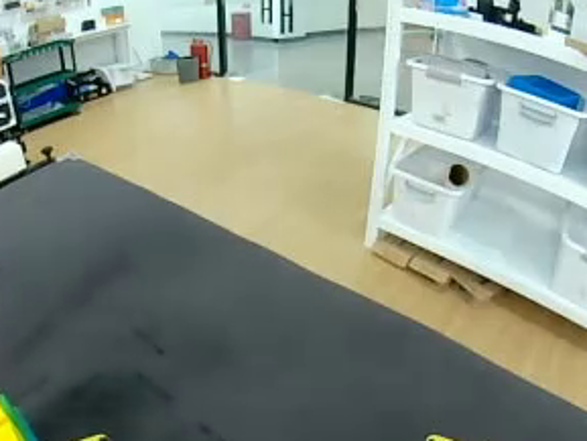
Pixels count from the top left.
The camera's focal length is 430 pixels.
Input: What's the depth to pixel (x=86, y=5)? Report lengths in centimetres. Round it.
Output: 345
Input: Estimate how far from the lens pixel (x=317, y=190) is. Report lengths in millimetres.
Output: 2146
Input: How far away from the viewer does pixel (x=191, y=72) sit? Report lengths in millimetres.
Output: 3932
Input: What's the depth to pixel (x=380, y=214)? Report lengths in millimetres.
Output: 1661
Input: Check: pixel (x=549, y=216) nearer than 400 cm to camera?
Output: Yes.
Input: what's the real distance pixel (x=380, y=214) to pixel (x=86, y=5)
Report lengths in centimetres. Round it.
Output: 361
